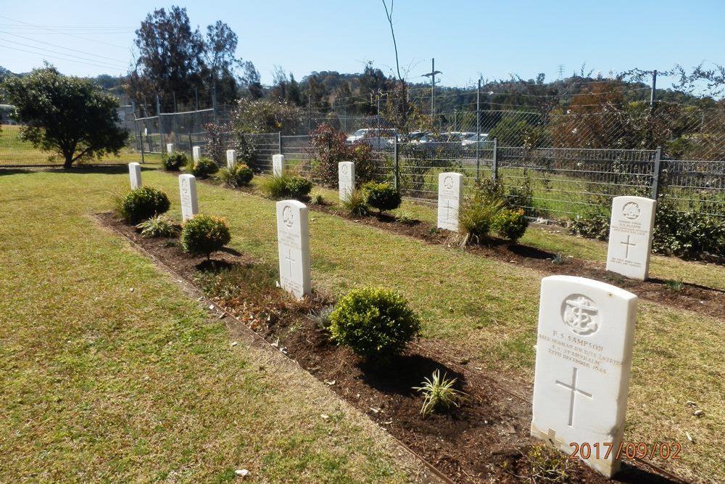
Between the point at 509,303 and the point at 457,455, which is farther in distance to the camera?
the point at 509,303

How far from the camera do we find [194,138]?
2741 centimetres

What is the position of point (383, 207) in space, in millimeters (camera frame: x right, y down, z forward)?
(501, -814, 11344)

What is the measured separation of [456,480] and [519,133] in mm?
13078

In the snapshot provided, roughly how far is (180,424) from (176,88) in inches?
2044

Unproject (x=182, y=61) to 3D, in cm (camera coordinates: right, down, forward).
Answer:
(-1825, -1829, 4909)

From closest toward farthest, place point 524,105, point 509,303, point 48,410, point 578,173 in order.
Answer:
point 48,410
point 509,303
point 578,173
point 524,105

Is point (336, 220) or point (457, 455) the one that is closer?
point (457, 455)

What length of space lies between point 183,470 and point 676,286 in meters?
6.38

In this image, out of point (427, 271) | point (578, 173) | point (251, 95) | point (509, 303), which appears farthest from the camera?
point (251, 95)

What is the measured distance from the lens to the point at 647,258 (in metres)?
6.84

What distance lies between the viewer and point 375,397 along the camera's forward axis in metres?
3.86

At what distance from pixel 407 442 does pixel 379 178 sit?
12.3 meters

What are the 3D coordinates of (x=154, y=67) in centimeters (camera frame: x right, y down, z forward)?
(-2079, -1736, 4834)

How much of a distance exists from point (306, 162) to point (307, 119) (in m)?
6.03

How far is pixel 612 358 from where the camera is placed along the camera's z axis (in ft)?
9.21

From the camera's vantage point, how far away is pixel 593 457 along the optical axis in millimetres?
2955

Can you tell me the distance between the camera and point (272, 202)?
14445 mm

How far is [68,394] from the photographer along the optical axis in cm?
396

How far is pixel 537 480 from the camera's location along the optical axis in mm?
2891

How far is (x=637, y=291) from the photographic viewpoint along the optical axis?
6.56 meters

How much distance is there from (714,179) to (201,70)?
166ft

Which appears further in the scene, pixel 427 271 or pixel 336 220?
pixel 336 220
